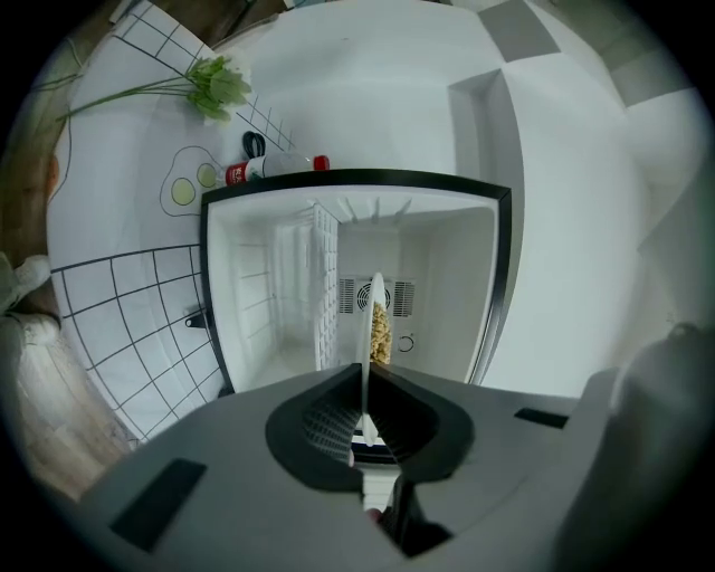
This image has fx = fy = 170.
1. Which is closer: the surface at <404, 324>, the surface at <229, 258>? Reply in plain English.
I'd say the surface at <229, 258>.
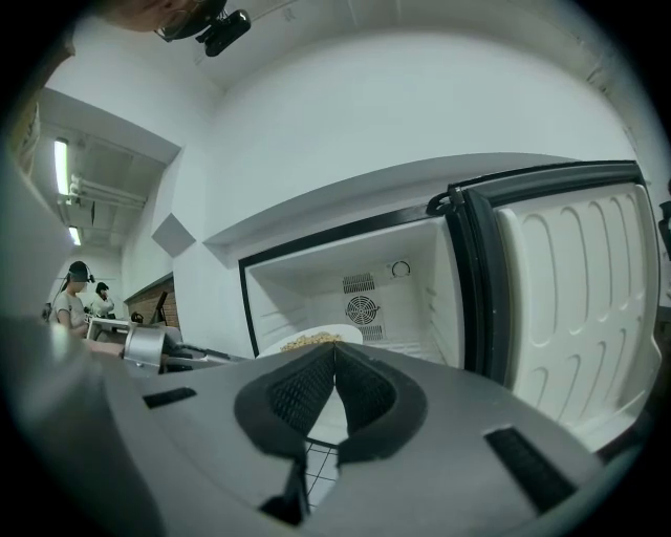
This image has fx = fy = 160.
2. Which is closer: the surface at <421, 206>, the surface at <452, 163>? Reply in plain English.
I'd say the surface at <421, 206>.
